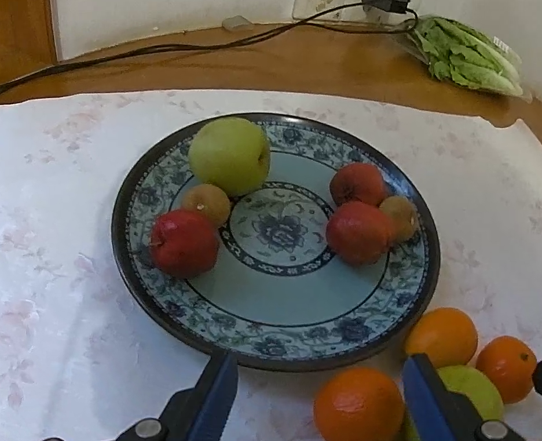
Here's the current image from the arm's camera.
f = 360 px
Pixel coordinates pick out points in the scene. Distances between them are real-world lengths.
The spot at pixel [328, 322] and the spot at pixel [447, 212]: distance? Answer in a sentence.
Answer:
A straight line from the spot at pixel [328, 322] to the spot at pixel [447, 212] would be 135 millimeters long.
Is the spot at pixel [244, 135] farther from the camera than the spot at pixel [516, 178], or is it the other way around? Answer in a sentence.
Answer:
Comparing how far the spot at pixel [244, 135] and the spot at pixel [516, 178] are from the camera, the farther is the spot at pixel [516, 178].
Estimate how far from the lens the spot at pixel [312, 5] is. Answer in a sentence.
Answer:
The camera is separated from the spot at pixel [312, 5] by 466 millimeters.
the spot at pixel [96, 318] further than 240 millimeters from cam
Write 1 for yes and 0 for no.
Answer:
0
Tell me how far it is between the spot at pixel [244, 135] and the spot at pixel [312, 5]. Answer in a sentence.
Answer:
The distance from the spot at pixel [244, 135] to the spot at pixel [312, 5] is 411 millimeters.
